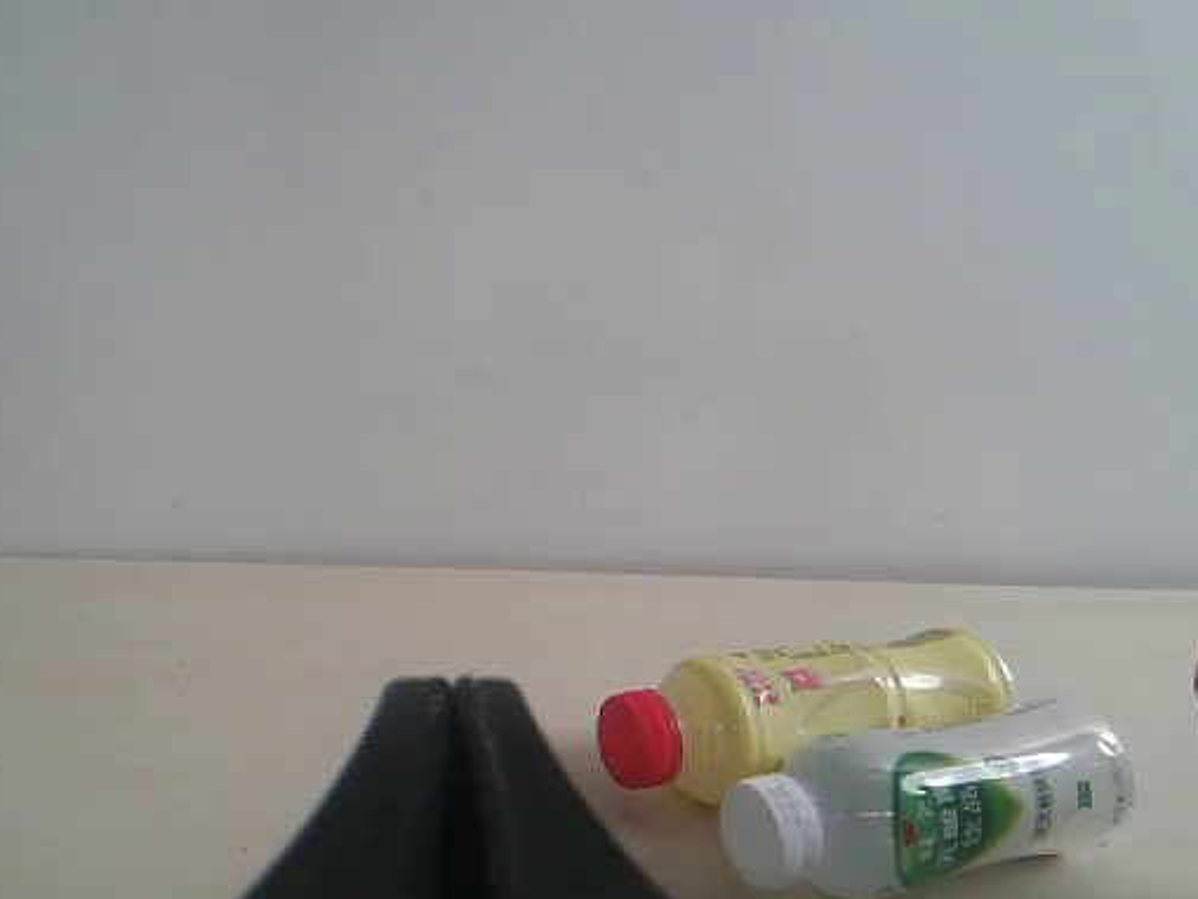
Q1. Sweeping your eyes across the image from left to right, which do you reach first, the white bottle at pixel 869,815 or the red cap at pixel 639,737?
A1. the red cap

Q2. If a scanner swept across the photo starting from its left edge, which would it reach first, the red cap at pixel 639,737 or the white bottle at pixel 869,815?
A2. the red cap

